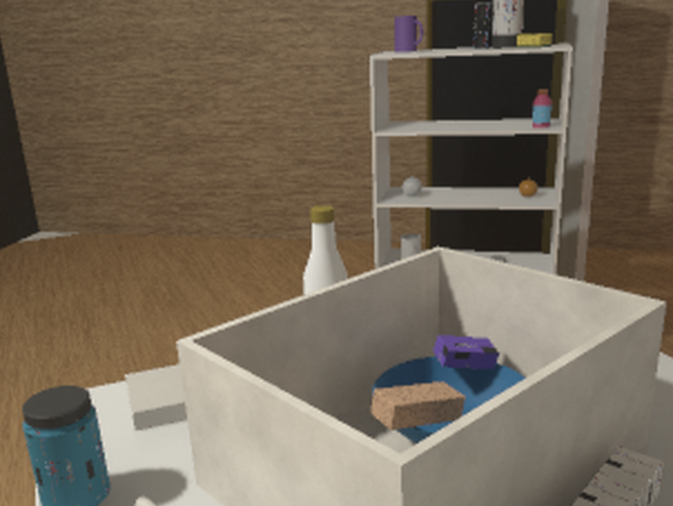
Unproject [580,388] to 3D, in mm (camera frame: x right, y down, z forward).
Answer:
(221, 126, 638)

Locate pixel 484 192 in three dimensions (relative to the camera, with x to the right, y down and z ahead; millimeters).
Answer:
(508, -197, 2450)

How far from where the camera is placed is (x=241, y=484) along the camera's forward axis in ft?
2.17

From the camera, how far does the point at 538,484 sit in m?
0.62

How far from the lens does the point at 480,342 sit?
0.86 metres

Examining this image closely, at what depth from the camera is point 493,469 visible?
561 millimetres

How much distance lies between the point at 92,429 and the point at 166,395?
0.623 feet

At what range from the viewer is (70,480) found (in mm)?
678

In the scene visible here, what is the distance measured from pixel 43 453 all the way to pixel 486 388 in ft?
1.66

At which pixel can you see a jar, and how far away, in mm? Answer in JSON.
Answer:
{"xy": [65, 451], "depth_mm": 668}

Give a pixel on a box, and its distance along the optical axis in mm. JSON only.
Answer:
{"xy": [417, 404], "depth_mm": 724}

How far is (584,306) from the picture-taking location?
0.79 meters

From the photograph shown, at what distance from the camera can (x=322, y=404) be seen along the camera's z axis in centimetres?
83.4

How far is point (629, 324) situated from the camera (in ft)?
2.23
